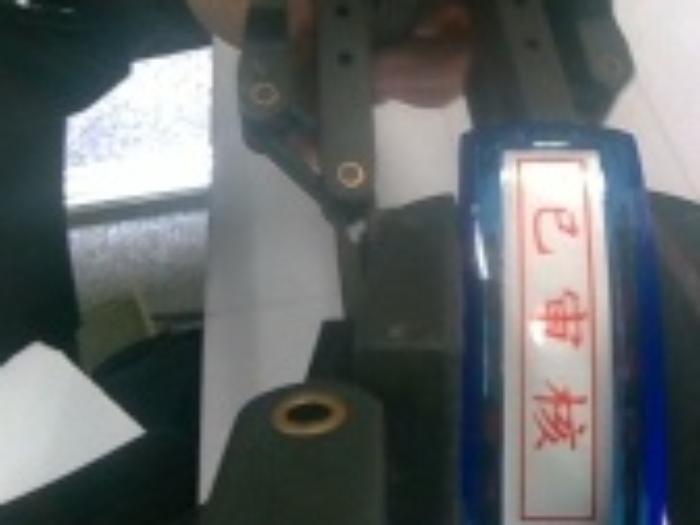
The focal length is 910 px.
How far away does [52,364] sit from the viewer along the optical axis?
36.6 cm

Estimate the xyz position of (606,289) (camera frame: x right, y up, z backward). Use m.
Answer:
(0.024, -0.003, -0.083)

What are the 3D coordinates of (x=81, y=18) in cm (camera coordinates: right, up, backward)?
(-9.0, 8.3, -31.8)

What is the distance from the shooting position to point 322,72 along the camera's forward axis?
17.5 centimetres

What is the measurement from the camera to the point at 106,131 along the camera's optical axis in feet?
5.225

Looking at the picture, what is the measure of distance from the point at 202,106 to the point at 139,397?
49.62 inches

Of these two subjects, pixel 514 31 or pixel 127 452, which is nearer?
pixel 514 31

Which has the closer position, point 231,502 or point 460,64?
point 231,502

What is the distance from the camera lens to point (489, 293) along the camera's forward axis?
0.278ft

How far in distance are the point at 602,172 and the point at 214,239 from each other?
0.982 feet

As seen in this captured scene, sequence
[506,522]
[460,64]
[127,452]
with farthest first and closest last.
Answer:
[127,452] → [460,64] → [506,522]

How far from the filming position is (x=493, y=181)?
0.288ft

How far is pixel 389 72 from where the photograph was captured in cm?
23.4

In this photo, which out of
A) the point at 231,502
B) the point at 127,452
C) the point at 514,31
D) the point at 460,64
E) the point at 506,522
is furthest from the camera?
the point at 127,452

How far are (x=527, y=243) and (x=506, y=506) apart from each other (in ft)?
0.080

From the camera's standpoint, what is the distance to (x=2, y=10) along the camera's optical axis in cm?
32.5

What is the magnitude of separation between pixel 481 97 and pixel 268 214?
18.8 cm

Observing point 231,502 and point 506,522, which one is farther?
point 506,522

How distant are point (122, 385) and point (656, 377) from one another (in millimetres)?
364

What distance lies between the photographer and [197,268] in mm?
1344

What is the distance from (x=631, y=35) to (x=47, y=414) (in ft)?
1.025

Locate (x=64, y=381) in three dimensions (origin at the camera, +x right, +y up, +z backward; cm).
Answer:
(-10.6, -4.4, -36.2)

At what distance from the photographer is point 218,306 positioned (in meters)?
0.352
